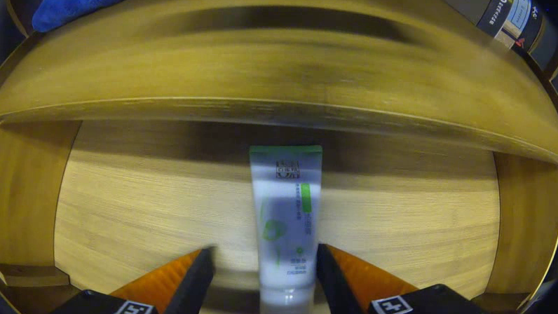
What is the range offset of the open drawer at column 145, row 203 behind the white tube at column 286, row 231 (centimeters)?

2.1 cm

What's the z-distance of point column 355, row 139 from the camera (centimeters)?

18.2 cm

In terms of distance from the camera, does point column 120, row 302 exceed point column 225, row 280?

no

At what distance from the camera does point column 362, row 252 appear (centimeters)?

15.6 cm

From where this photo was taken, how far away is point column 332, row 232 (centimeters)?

15.9 cm

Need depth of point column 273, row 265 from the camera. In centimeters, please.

12.9 cm

